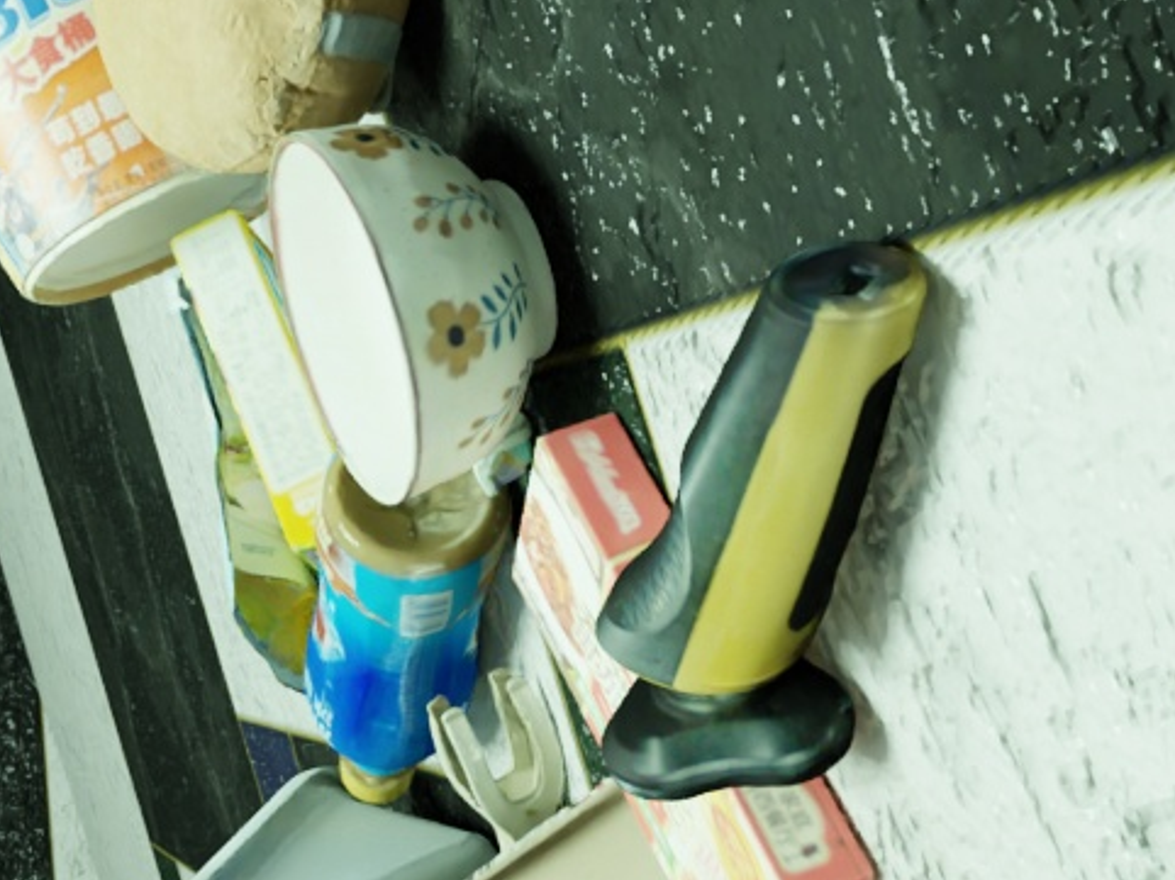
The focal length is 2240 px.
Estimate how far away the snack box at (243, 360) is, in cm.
87.0
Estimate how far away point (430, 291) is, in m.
0.635
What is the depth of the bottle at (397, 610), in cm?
81.4
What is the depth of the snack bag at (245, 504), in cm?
93.1
